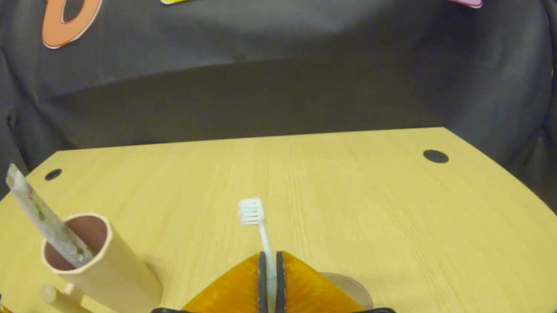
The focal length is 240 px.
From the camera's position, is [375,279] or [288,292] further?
[375,279]

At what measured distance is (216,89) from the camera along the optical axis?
43.7 centimetres

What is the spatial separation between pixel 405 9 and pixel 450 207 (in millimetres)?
411

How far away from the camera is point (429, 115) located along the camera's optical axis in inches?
18.72

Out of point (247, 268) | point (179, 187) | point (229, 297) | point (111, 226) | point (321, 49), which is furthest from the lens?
point (321, 49)

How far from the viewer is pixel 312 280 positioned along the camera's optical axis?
0.106 meters

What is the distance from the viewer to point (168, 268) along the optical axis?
0.207 meters

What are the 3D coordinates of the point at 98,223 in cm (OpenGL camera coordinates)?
(-15.1, -6.5, -14.9)

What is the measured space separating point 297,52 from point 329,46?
6.2cm

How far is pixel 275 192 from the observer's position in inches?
13.10

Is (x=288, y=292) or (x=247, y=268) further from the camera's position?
(x=247, y=268)

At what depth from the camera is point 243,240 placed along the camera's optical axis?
251 millimetres

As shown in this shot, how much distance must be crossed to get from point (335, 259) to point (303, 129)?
335mm

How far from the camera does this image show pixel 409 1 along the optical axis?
0.312m

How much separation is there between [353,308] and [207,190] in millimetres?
296

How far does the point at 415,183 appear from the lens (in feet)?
1.068

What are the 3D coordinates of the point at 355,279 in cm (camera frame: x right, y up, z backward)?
(7.5, -13.6, -19.3)

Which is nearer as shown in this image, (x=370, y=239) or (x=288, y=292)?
(x=288, y=292)

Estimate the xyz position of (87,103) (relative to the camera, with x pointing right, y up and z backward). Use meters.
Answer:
(-0.460, 0.142, -0.415)

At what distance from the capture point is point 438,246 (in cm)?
21.0

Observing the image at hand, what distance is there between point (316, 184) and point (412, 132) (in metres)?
0.319

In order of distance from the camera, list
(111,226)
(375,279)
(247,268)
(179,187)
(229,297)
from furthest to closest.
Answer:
1. (179,187)
2. (375,279)
3. (111,226)
4. (247,268)
5. (229,297)

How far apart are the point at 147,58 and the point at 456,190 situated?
0.628 m
